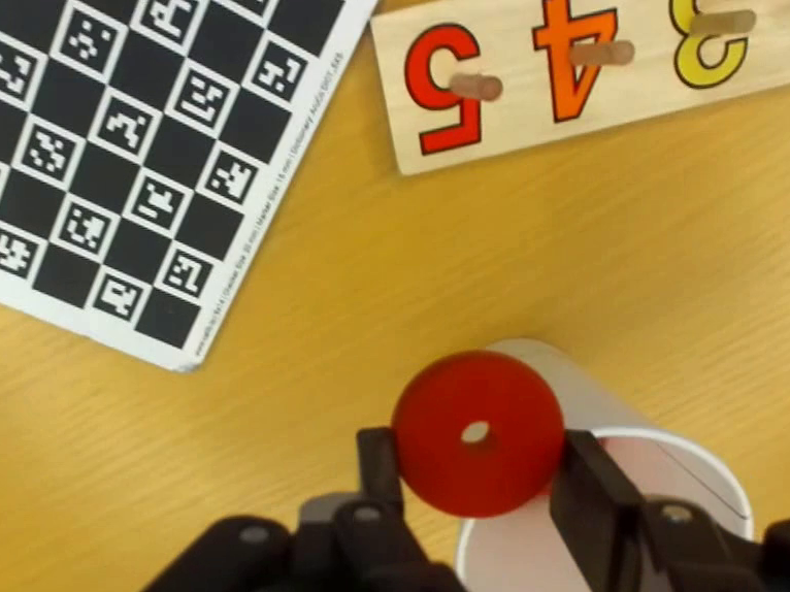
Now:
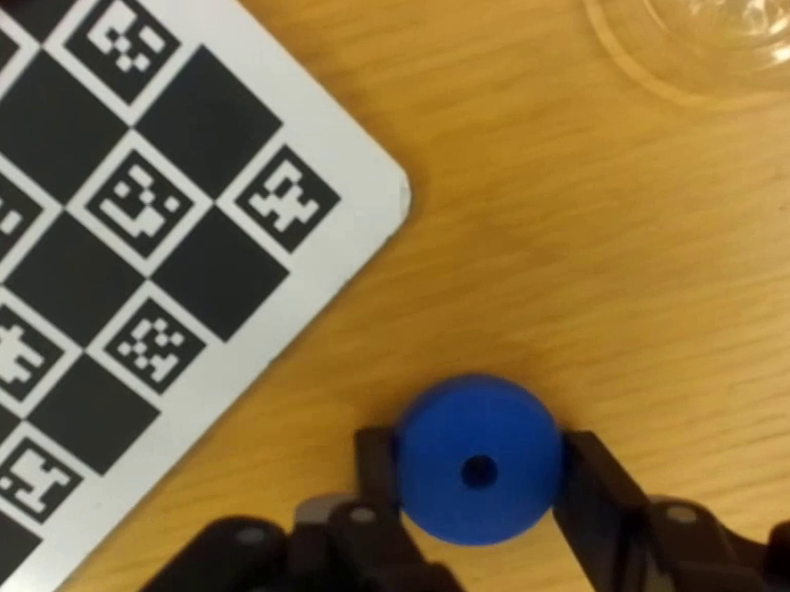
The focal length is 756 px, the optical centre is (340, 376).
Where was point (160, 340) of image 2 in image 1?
out of view
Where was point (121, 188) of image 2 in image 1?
out of view
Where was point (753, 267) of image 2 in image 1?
out of view
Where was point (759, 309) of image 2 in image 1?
out of view
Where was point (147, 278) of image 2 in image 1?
out of view
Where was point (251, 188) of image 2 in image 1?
out of view
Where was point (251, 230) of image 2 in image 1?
out of view
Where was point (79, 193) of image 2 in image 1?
out of view
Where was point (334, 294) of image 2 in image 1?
out of view
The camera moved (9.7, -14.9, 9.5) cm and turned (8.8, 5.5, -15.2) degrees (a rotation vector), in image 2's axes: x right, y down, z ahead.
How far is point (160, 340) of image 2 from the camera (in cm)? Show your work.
Same point in image 1: out of view, so can't triangulate
Estimated depth ≈ 15.4 cm
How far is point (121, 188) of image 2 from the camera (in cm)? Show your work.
Same point in image 1: out of view, so can't triangulate
Estimated depth ≈ 14.4 cm
